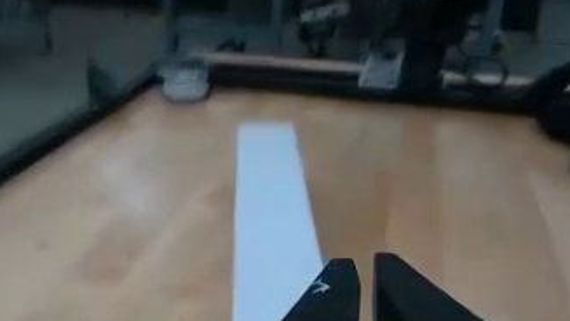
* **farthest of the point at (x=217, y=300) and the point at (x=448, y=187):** The point at (x=448, y=187)
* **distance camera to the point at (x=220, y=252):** 16.8 inches
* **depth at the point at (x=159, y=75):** 31.6 inches
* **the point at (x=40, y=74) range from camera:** 140.8 inches
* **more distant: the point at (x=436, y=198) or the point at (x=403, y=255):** The point at (x=436, y=198)
